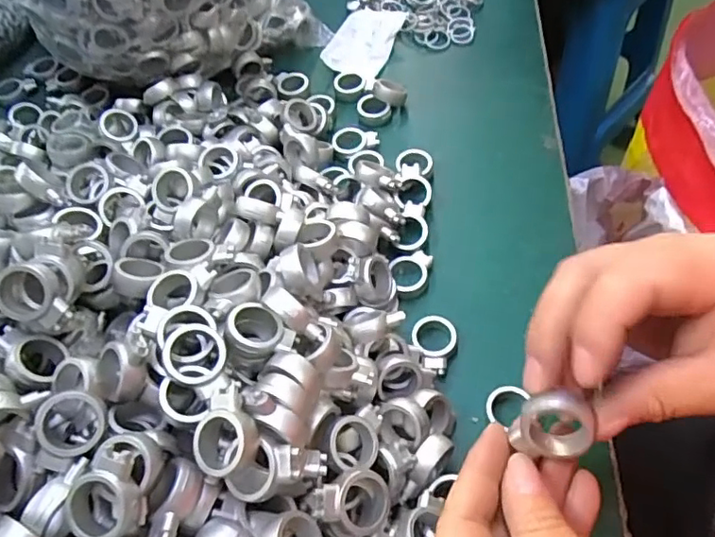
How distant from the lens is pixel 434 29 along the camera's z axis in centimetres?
49.2

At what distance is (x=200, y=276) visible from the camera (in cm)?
27.7

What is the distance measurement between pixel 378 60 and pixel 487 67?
91 mm

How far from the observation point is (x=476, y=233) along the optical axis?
37.9cm

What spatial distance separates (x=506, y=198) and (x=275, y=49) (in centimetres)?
24.2

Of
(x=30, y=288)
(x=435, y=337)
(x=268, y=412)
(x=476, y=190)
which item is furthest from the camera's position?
(x=476, y=190)

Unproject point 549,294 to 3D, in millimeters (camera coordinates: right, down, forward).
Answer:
(73, 10, 219)

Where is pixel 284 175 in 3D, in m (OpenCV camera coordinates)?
(-0.047, -0.060, 0.370)

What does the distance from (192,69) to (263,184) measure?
6.62 inches

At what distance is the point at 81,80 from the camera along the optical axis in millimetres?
490

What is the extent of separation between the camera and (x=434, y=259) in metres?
0.366

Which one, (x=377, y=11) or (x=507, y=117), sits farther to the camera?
(x=377, y=11)

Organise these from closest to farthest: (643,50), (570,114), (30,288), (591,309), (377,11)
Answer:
(591,309) < (30,288) < (377,11) < (570,114) < (643,50)

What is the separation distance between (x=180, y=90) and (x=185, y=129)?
6.0 centimetres

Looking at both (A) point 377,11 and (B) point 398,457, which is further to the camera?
(A) point 377,11

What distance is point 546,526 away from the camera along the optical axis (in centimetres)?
19.7

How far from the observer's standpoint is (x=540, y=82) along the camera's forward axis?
1.449 feet

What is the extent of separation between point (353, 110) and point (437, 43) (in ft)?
0.341

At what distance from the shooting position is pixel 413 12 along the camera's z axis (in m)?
0.500

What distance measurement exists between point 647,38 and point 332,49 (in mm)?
925

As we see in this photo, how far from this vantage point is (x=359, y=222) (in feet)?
1.080

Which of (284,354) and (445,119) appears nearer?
(284,354)

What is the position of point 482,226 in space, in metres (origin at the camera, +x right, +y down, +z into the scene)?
(0.083, -0.028, 0.382)
